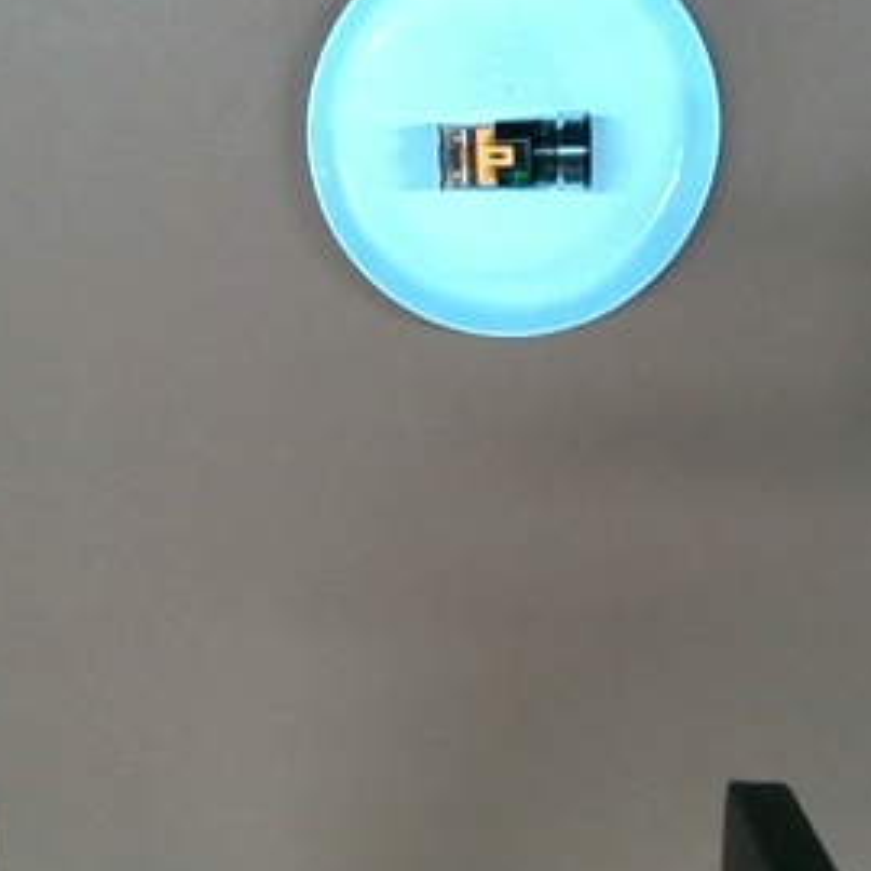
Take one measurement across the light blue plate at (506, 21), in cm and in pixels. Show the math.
Actual span ≈ 18.5 cm
Opposite edges: (309, 127), (717, 127)
Span in the image = 717 - 309 = 408 px
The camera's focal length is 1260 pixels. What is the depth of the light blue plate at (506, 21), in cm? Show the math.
Distance from the camera = focal length × actual span / span in the image = 1260 × 18.5 / 408 = 57.1 cm
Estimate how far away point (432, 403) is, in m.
0.614
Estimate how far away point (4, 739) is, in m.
0.660
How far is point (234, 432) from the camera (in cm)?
61.8
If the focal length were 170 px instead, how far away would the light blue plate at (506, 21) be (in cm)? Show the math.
Distance from the camera = focal length × actual span / span in the image = 170 × 18.5 / 408 = 7.7 cm
